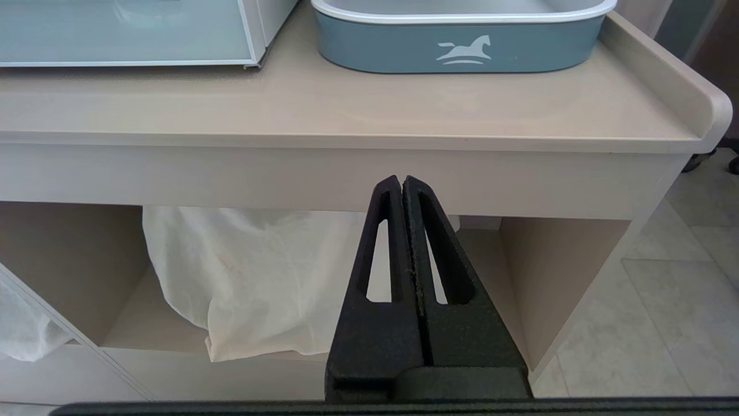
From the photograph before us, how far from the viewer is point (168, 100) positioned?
380 mm

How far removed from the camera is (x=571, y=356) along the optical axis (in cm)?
106.3

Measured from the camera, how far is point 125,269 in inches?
30.38

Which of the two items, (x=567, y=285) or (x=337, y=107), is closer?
(x=337, y=107)

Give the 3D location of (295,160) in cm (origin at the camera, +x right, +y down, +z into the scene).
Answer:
(-6.9, -4.4, 34.9)

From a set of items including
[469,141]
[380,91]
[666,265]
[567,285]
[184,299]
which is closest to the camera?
[469,141]

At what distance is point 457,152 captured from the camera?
1.087ft

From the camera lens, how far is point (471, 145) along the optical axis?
32.1cm

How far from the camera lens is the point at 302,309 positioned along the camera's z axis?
0.642 m

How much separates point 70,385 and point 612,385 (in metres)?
1.392

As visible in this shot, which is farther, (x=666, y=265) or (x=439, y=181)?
(x=666, y=265)

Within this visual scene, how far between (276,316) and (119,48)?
46.3cm

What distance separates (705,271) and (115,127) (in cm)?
167.9

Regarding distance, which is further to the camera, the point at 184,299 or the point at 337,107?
the point at 184,299

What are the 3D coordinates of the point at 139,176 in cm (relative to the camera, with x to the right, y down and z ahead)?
(-23.6, -3.2, 38.0)

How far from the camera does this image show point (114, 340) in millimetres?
720

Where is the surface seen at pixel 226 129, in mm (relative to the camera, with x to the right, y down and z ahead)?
(-129, -71, 337)

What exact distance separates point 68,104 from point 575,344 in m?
1.263

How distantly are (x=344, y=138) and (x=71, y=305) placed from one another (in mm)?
639

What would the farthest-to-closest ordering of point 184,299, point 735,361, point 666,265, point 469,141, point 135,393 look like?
point 666,265, point 735,361, point 135,393, point 184,299, point 469,141

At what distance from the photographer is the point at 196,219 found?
58.0 centimetres

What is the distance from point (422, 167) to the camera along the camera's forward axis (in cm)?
34.6

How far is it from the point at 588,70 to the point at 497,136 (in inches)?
7.00
